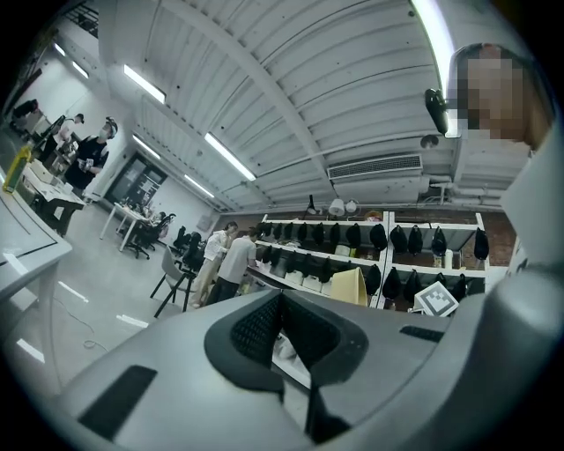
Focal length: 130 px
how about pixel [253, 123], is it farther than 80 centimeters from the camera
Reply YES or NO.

YES

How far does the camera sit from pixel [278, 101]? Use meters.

1.284 meters

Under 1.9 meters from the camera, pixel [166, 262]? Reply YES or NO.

YES

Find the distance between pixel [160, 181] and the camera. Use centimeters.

401.2 centimeters

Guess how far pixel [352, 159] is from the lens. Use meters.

1.848 meters

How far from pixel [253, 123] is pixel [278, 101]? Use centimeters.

77.0 centimeters

